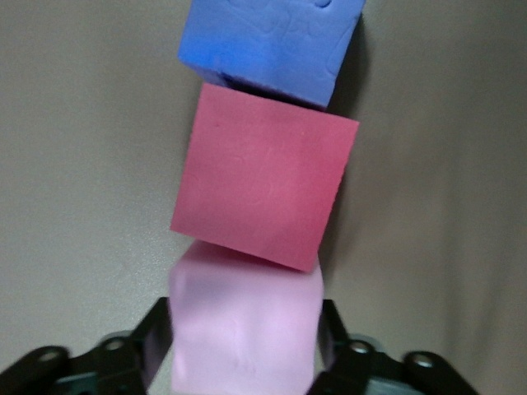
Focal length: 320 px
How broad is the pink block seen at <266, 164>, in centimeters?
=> 5.8 centimeters.
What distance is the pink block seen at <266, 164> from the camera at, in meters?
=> 0.121 meters.
